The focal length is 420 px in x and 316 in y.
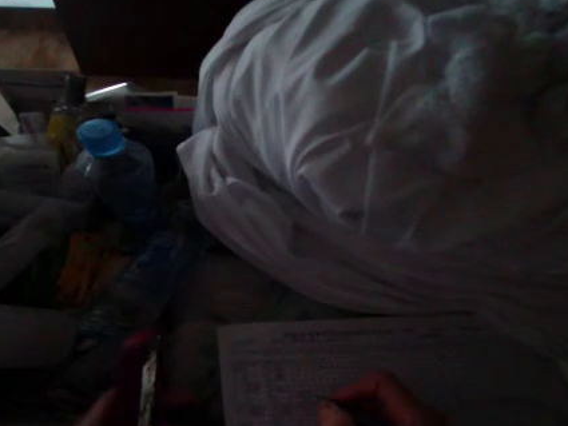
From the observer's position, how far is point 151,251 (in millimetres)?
370

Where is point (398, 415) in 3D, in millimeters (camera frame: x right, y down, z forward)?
(73, 175, 273)

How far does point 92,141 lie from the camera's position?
0.311 metres

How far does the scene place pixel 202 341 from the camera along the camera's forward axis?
0.403 m

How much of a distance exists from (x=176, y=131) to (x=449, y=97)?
34.3 cm

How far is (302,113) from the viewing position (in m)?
0.257

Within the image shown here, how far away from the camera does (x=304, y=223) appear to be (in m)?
0.358

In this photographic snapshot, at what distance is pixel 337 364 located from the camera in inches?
14.15

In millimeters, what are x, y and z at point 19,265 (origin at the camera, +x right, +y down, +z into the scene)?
(-254, 66, 367)

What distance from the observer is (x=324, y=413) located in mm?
282

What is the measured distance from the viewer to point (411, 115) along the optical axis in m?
0.240

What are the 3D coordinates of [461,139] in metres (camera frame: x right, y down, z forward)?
(0.085, -0.047, 0.236)

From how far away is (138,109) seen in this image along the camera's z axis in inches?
19.58

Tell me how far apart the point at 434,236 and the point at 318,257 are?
122mm

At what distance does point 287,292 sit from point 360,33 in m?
0.302
